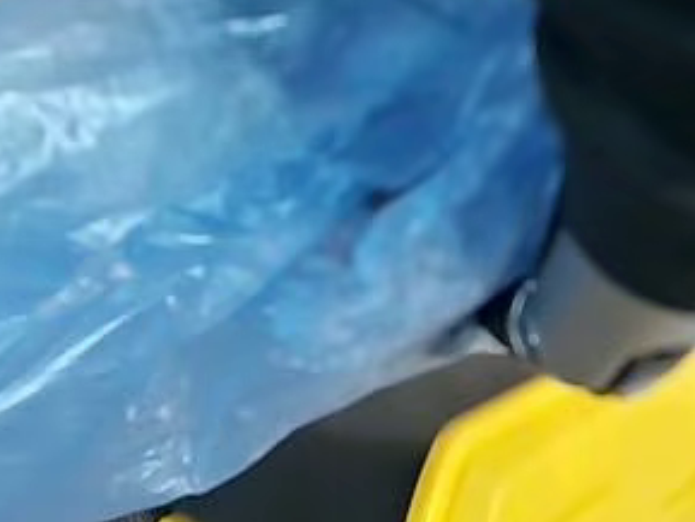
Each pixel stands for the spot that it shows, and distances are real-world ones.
[INFO] pixel <176, 92> → pixel <575, 340> length: 2.3 inches
[INFO] pixel <176, 92> range from camera: 3.5 inches
[INFO] pixel <265, 208> camera range: 3.7 inches
